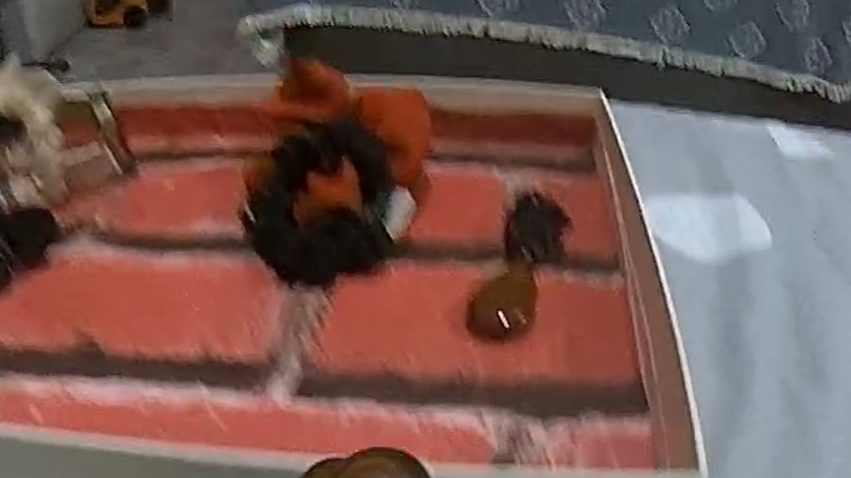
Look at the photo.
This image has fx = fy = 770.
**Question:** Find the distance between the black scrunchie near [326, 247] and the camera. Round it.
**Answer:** 29 centimeters

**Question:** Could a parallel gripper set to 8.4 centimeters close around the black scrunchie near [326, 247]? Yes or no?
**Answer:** Yes

